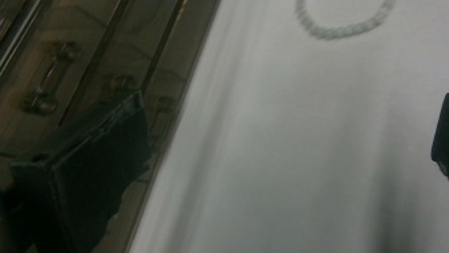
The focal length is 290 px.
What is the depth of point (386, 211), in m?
0.14
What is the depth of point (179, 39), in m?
0.20
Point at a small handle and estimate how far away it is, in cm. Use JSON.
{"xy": [39, 102], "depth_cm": 12.7}
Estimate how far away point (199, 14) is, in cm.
21.4
